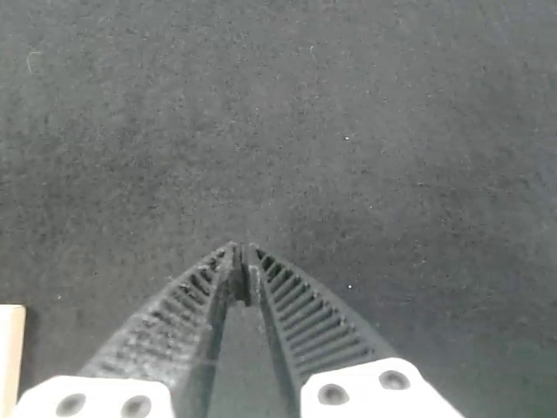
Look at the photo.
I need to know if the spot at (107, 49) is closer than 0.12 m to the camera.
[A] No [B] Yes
A
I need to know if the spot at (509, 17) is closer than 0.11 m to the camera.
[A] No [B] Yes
A
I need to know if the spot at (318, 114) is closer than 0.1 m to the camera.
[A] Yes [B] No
B
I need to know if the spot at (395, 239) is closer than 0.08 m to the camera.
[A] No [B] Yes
A
